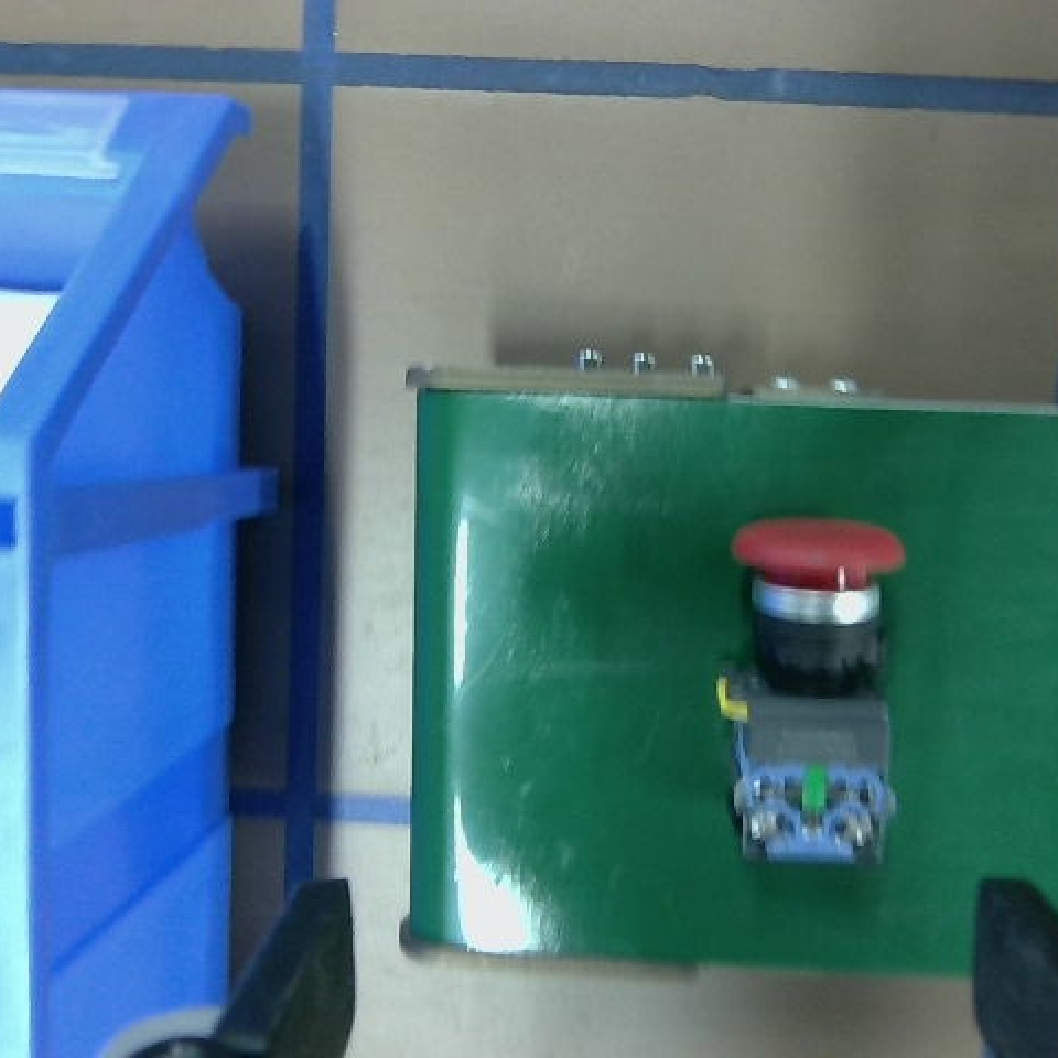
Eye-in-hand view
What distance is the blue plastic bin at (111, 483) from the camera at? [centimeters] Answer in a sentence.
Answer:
The blue plastic bin at (111, 483) has a depth from the camera of 22.6 centimeters.
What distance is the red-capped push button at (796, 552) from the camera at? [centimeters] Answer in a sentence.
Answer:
The red-capped push button at (796, 552) has a depth from the camera of 24.7 centimeters.
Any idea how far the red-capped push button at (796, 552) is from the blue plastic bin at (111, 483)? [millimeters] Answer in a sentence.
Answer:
The blue plastic bin at (111, 483) lies at a distance from the red-capped push button at (796, 552) of about 158 millimeters.
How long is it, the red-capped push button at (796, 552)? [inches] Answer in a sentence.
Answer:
Taking its longest dimension, the red-capped push button at (796, 552) measures about 1.6 inches.
